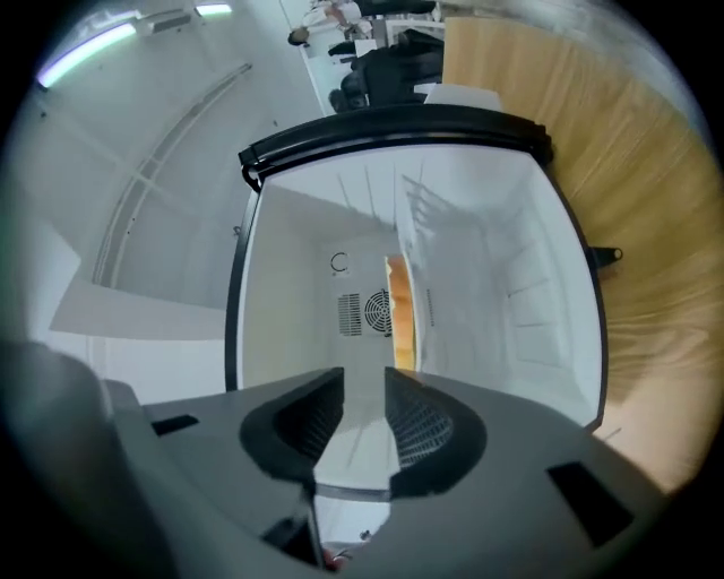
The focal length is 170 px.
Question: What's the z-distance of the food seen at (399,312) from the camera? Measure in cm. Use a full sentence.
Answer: In this image, the depth of the food seen at (399,312) is roughly 15.2 cm.

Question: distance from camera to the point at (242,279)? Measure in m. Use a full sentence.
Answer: The point at (242,279) lies at roughly 0.170 m from the camera.

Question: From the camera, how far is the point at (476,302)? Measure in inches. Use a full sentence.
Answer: The z-distance from the camera to the point at (476,302) is 11.6 in.

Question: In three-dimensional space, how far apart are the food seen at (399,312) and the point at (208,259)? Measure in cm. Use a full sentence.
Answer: As the crow flies, the food seen at (399,312) to the point at (208,259) is 273.9 cm.

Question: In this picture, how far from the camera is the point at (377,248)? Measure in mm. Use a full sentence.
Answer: The point at (377,248) is at a depth of 362 mm.

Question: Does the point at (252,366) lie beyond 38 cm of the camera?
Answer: No

